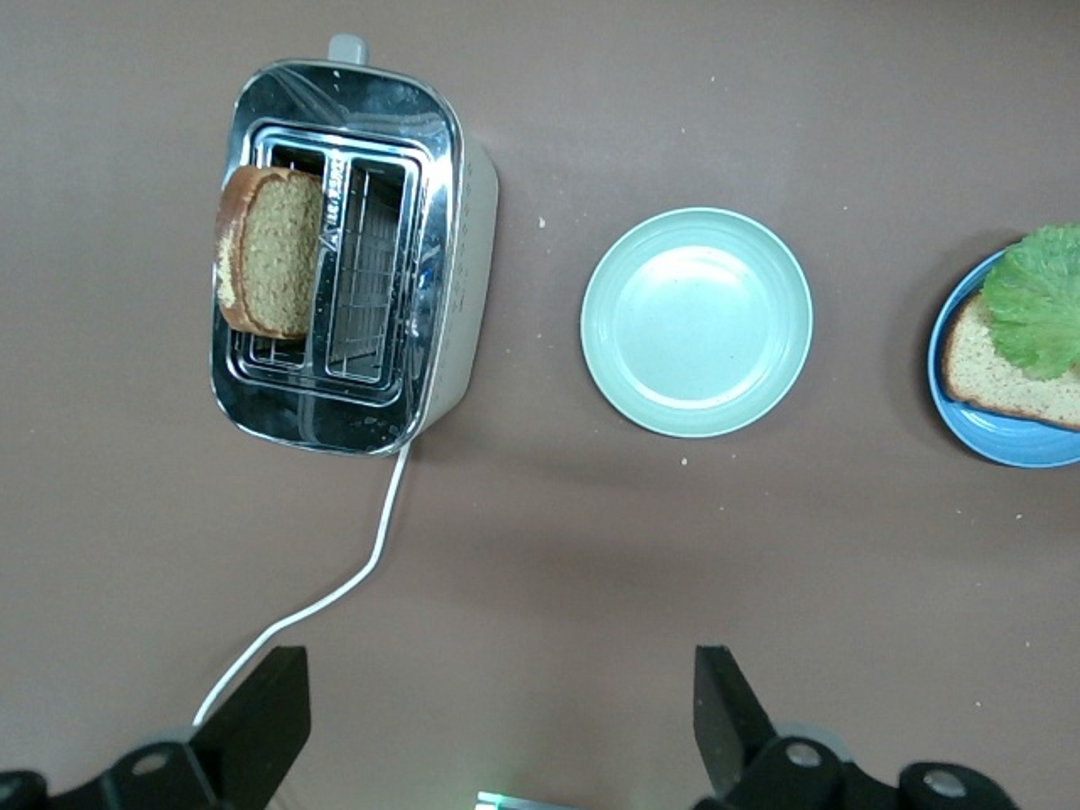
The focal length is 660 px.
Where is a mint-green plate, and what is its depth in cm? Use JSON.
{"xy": [699, 311], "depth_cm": 57.9}
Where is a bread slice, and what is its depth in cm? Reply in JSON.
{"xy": [272, 206], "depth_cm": 39.1}
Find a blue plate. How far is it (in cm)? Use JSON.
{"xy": [1018, 442], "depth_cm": 57.3}
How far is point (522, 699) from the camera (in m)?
0.663
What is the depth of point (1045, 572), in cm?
60.4
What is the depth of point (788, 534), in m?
0.615
